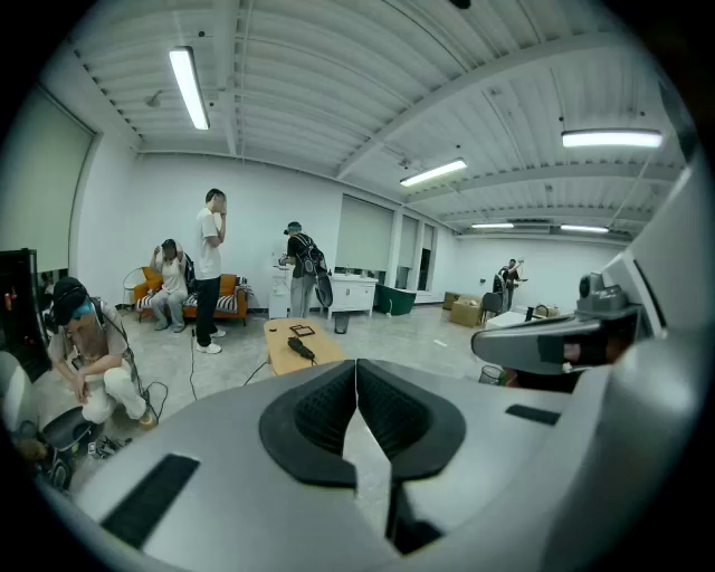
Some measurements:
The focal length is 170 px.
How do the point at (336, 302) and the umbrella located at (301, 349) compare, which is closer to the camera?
umbrella located at (301, 349)

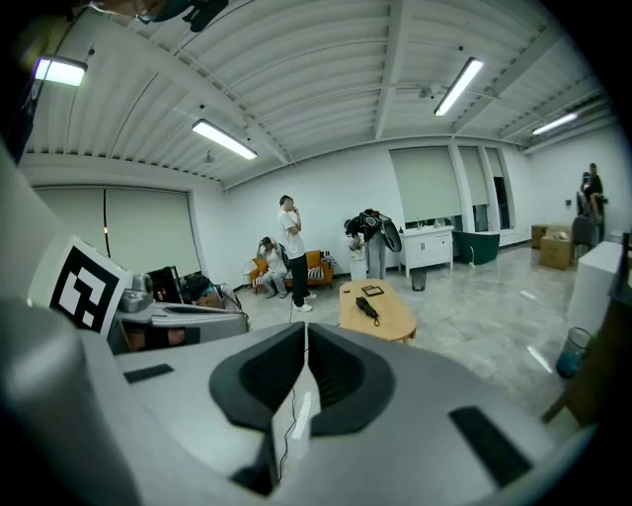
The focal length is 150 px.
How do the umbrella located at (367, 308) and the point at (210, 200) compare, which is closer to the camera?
umbrella located at (367, 308)

